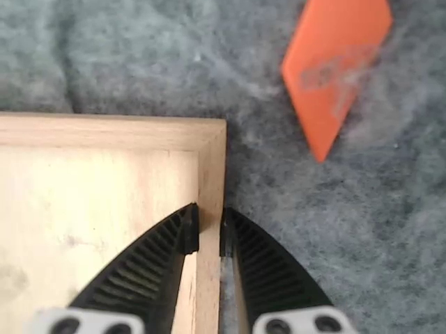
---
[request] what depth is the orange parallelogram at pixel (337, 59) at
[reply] 9.8 cm
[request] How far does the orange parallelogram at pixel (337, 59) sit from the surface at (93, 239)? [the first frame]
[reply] 11.3 cm
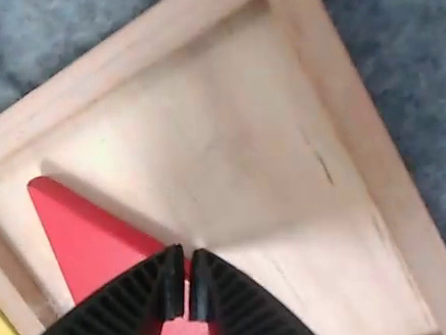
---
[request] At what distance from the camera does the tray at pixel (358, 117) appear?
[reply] 11.5 cm
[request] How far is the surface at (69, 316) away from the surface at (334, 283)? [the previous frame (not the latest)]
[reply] 10.3 cm
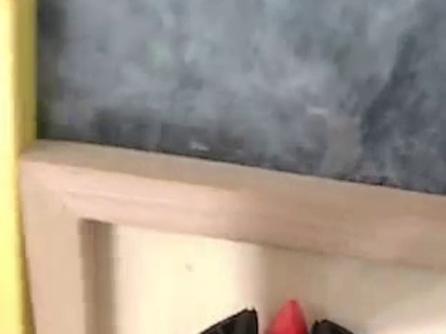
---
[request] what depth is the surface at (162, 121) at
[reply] 11.1 cm
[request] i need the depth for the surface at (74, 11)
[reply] 10.5 cm
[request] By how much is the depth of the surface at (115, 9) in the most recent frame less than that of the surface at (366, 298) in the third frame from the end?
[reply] 3.3 cm
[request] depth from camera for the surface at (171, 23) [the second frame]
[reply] 11.5 cm
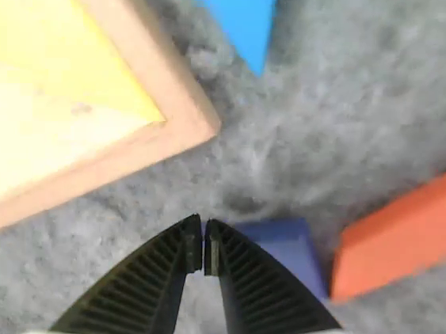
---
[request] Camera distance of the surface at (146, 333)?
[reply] 8.0 cm
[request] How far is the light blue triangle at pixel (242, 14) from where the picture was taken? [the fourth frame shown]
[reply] 7.8 cm
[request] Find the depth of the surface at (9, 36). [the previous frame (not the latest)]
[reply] 10.2 cm
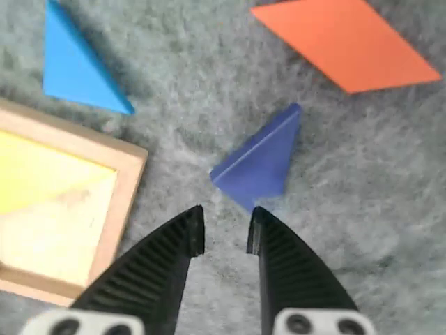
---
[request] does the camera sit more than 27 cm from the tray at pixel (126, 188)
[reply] no
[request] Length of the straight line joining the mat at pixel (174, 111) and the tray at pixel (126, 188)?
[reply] 4.3 cm
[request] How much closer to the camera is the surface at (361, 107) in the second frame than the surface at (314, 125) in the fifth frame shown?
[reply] 2.4 cm
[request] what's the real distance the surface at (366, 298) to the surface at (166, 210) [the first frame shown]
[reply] 9.4 cm
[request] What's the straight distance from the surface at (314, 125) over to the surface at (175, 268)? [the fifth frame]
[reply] 8.5 cm
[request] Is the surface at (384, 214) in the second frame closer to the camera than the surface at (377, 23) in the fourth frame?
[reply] no
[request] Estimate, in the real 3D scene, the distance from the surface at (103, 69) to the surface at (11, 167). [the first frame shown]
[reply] 5.3 cm
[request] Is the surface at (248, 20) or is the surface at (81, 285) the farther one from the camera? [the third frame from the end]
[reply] the surface at (81, 285)
